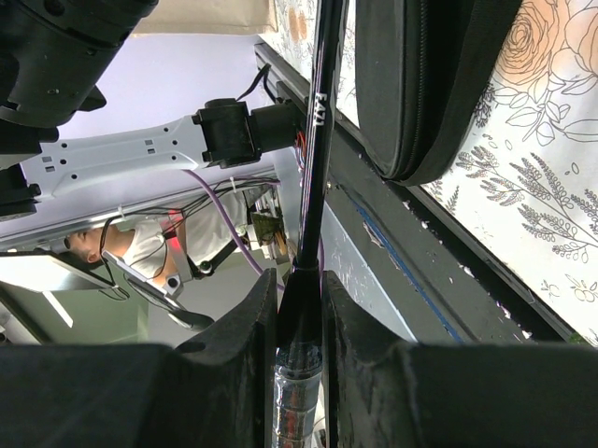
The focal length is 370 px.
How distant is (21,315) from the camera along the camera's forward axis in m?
2.659

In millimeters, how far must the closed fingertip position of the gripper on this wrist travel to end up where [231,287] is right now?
2674

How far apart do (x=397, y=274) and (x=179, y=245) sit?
0.723m

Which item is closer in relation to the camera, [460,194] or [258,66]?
[460,194]

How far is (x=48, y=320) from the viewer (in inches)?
116.27

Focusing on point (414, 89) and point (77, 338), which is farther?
point (77, 338)

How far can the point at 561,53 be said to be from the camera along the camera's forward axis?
135 millimetres

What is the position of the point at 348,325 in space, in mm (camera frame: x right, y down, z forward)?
(10, 22, 84)

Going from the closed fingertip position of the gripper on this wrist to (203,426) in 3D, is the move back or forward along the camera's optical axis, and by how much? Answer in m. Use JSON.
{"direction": "back", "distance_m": 0.109}

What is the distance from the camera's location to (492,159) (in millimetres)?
183

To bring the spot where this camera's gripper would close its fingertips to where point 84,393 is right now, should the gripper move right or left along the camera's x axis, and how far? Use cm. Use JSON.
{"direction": "left", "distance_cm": 1.7}

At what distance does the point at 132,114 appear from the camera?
73.9 cm

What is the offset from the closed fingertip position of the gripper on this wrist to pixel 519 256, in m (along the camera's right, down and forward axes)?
(0.111, -0.005, 0.035)

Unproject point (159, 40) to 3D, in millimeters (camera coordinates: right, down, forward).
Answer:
(-268, -350, 677)

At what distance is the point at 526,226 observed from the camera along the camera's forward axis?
0.174 metres

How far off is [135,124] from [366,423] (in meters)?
0.826

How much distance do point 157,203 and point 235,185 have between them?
0.626ft

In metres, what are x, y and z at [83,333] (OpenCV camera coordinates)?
(-1.952, 0.943, 3.227)

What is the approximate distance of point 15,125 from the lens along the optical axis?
6.75 inches

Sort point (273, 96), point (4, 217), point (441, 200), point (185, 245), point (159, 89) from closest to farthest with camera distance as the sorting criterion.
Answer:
point (441, 200), point (4, 217), point (273, 96), point (159, 89), point (185, 245)

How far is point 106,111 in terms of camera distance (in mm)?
721

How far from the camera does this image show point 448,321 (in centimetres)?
27.0

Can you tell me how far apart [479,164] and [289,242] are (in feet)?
2.708

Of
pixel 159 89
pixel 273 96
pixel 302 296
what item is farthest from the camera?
pixel 159 89

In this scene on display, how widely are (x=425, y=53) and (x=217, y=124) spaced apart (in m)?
0.343

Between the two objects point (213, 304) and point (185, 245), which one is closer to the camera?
point (185, 245)
